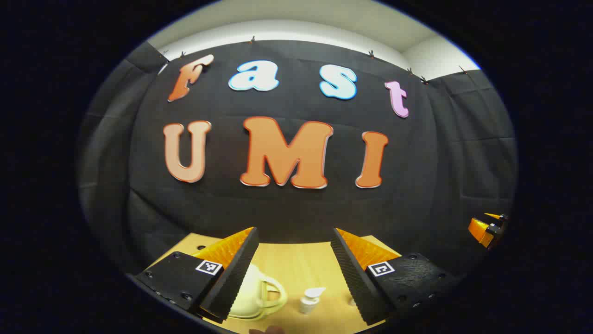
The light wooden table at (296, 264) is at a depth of 19.8 inches.
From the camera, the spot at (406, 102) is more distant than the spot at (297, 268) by 3.2 inches.
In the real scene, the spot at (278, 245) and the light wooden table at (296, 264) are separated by 7.0 inches, point to point.
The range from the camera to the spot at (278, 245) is 25.7 inches.
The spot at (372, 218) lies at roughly 23.4 inches from the camera.
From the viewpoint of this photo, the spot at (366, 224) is 23.6 inches away.
